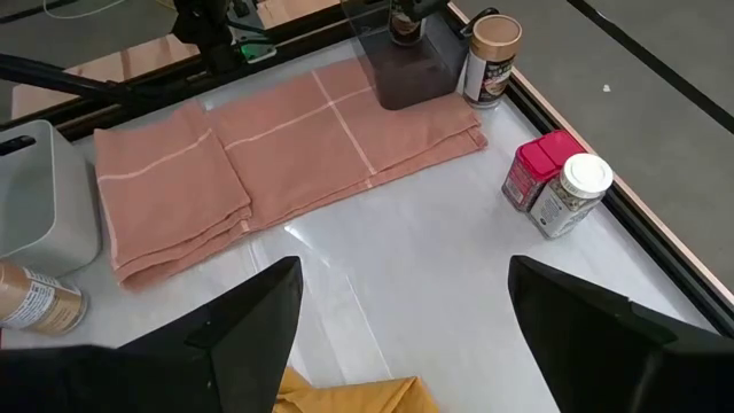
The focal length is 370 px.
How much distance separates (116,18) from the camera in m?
2.15

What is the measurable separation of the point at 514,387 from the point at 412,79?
392 millimetres

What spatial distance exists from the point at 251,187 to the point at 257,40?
11.05 inches

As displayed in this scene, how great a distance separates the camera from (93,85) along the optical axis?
1.734 ft

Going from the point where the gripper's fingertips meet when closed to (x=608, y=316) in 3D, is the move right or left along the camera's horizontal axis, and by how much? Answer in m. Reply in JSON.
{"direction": "right", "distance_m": 0.033}

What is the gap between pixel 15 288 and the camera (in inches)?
14.06

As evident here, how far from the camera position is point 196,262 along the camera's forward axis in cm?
45.7

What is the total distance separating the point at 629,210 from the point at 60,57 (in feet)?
8.83

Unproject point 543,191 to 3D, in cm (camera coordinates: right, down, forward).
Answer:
(18.5, -1.9, 40.7)

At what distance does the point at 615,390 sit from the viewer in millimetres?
66

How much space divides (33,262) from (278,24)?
507 millimetres

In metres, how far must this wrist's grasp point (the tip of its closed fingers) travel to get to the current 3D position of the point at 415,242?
0.35

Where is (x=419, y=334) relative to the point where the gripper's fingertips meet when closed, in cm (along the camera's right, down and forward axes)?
(3.8, 11.7, 29.3)

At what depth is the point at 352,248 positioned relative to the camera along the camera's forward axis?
45.6cm

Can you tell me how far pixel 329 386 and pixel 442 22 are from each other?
22.72 inches

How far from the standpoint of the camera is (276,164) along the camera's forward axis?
51.8 cm

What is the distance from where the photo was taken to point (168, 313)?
43.3 centimetres

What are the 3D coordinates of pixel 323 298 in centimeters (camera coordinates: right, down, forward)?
(-5.7, 10.4, 42.8)

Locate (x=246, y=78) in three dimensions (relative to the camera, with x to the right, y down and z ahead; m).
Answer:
(-0.212, -0.215, 0.615)

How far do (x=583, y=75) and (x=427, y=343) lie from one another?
1.83m

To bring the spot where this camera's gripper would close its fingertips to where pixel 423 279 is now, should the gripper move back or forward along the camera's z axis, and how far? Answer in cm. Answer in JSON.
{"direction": "forward", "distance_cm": 32.2}

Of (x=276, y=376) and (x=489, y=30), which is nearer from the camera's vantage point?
(x=276, y=376)

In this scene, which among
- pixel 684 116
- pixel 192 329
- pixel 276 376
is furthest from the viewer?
pixel 684 116

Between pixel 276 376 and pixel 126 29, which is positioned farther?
pixel 126 29

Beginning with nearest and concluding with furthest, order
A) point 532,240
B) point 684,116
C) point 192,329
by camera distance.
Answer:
point 192,329, point 532,240, point 684,116

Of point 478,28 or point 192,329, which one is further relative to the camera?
point 478,28

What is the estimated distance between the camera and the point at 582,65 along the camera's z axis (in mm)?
1793
